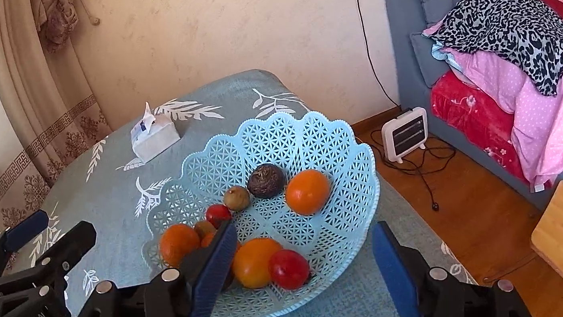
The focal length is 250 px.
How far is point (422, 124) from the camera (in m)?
1.26
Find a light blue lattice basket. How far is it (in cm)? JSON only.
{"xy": [330, 237], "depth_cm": 19.6}
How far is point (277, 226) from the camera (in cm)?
22.3
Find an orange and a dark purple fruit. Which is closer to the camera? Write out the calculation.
Orange: at (308, 190), depth ≈ 20.7 cm
Dark purple fruit: at (265, 183), depth ≈ 24.2 cm
Depths: 20.7 < 24.2
Closer: orange
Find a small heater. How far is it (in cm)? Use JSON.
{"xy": [406, 133], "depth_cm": 124.1}
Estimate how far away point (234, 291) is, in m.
0.17
